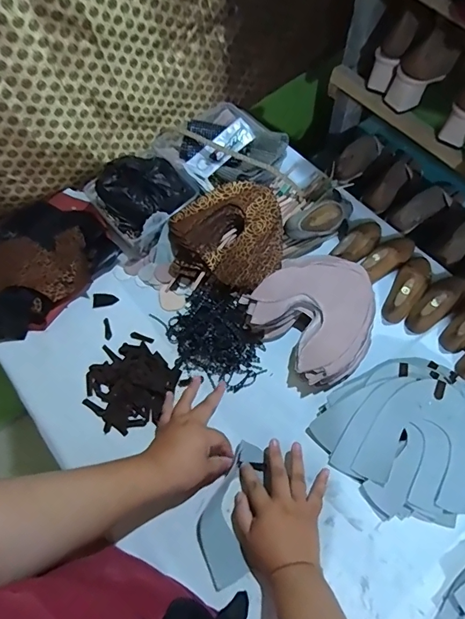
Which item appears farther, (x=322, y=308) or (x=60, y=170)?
(x=60, y=170)

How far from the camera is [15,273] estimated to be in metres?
0.709

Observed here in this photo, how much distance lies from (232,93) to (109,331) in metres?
0.599

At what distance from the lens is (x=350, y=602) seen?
1.708 feet

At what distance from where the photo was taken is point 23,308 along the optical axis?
0.684 meters

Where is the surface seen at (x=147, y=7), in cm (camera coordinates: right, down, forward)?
(-13.9, -49.3, 67.6)

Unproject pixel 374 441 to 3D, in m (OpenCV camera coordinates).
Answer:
(0.200, 0.186, 0.584)

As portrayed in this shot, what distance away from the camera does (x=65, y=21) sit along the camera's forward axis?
62.2 cm

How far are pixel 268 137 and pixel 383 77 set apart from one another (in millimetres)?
229

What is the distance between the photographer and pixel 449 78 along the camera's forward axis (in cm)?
78.1

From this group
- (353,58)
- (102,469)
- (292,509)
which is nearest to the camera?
(102,469)

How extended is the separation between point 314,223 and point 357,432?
334 mm

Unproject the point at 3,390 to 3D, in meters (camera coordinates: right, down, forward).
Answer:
(-0.653, 0.230, 1.182)

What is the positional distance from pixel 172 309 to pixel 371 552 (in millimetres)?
461

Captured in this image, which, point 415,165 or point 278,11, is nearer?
point 278,11

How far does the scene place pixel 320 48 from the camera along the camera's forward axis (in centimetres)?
102.9

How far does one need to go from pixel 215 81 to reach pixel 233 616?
35.36 inches

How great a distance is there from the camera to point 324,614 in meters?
0.428

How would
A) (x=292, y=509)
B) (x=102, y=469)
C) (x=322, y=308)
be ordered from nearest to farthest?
(x=102, y=469) < (x=292, y=509) < (x=322, y=308)

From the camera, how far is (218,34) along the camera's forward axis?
794 millimetres

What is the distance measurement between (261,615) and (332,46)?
1.200 metres

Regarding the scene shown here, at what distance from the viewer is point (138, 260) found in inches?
30.06
